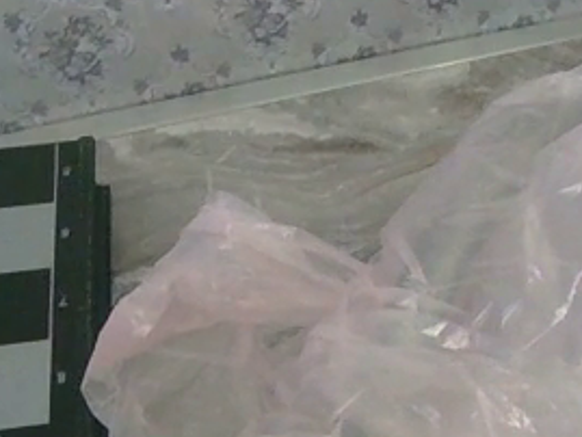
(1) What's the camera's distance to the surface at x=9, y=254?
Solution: 41.3 centimetres
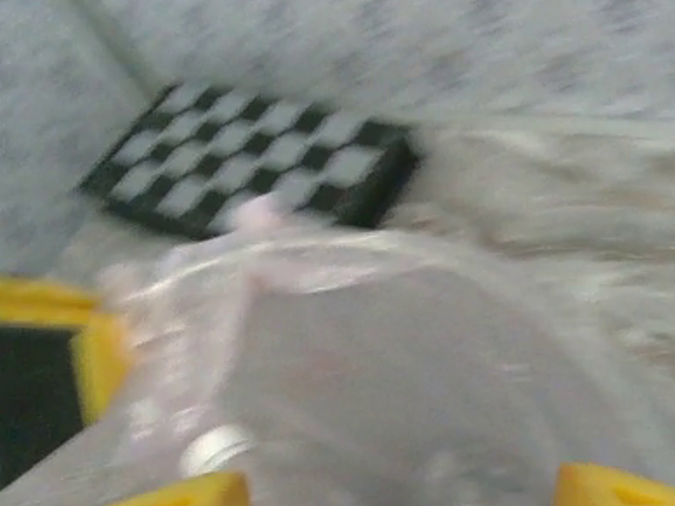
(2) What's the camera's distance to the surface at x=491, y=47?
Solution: 60.9 centimetres
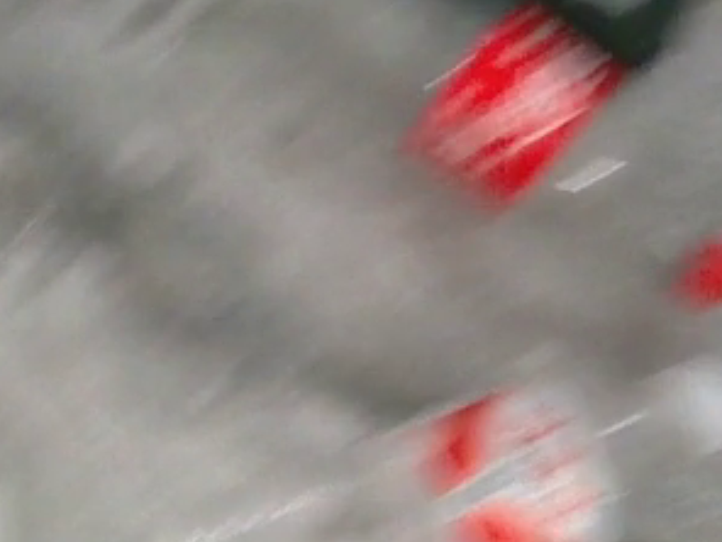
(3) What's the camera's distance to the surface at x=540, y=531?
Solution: 29.2 centimetres
